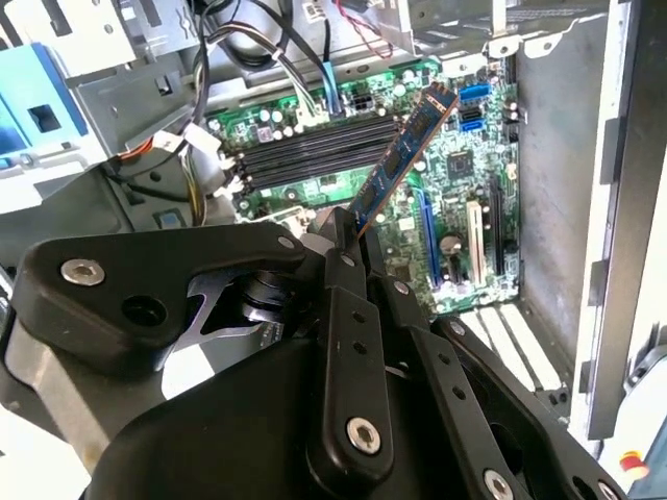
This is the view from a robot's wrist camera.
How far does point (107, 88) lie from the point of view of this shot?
209 mm
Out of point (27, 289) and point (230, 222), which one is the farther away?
point (230, 222)
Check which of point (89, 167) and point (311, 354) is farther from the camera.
point (89, 167)
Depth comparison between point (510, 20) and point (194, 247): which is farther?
point (510, 20)
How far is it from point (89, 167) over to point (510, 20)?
206 mm
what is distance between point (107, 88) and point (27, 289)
182 mm
